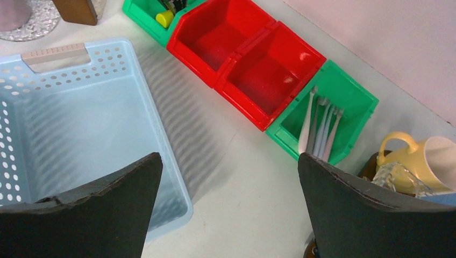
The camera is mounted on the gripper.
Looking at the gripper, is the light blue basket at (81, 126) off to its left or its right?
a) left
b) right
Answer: a
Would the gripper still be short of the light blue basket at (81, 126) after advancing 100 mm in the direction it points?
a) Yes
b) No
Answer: a
